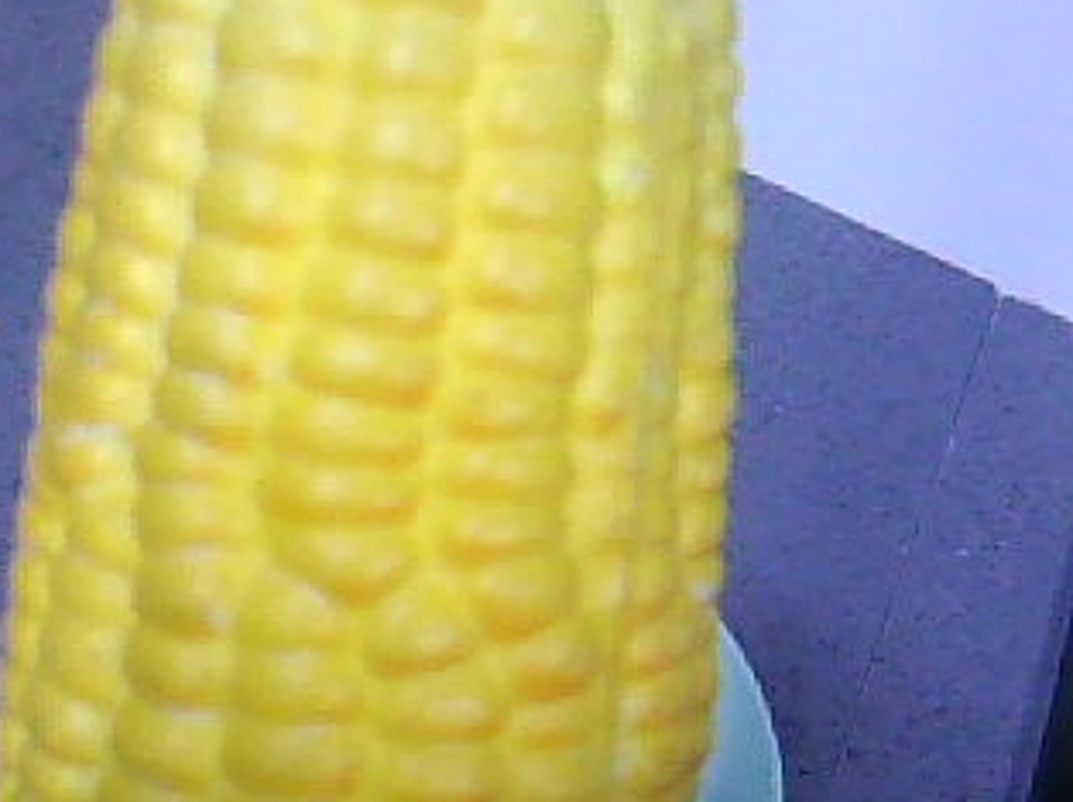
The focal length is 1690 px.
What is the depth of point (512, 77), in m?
0.091
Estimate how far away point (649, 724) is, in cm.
10.0
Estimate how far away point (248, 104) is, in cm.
9.2
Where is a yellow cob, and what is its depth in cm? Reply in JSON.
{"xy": [361, 663], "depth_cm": 9.3}
